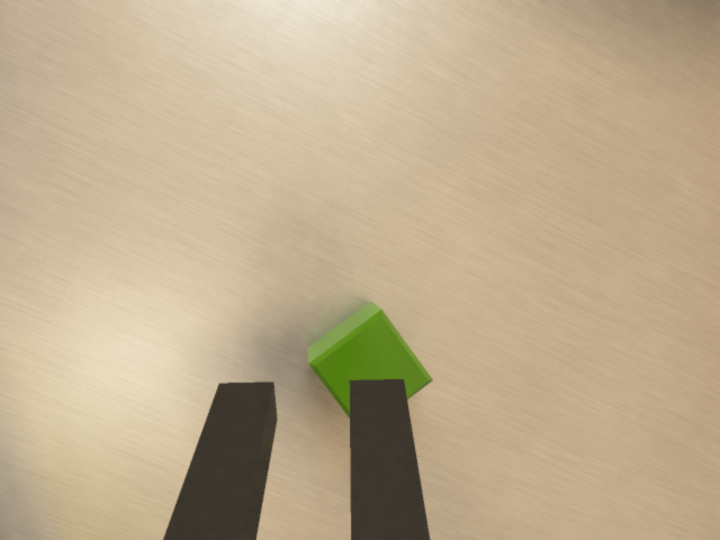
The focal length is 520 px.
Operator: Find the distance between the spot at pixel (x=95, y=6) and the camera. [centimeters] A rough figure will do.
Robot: 18 centimeters
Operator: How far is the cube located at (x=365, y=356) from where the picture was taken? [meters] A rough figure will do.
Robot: 0.17 meters
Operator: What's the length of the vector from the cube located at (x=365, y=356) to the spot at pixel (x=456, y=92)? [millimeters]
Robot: 106 millimeters
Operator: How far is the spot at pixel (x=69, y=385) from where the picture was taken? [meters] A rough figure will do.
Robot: 0.19 meters
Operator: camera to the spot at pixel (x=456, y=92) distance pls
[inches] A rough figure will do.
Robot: 8 inches
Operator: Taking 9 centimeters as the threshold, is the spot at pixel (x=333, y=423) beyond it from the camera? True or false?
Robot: True
